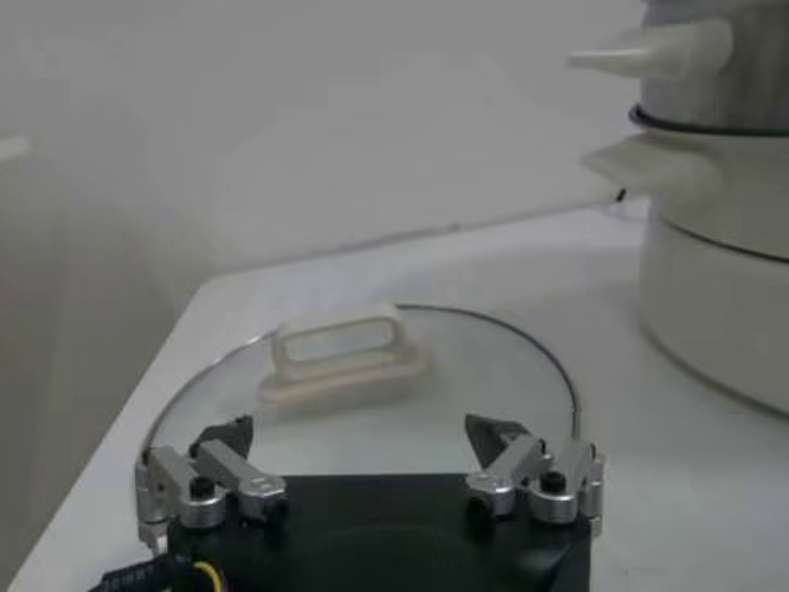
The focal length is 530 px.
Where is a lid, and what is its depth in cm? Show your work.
Pixel: (358, 385)
Opposite edges: (177, 393), (573, 386)
Size in pixels = √((573 - 177)² + (393 - 386)²) = 396 px
Physical size ≈ 28.6 cm
Depth = focal length × physical size / size in pixels = 530 × 28.6 / 396 = 38.3 cm
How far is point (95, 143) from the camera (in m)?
0.612
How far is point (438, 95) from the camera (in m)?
0.596
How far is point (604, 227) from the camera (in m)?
0.567
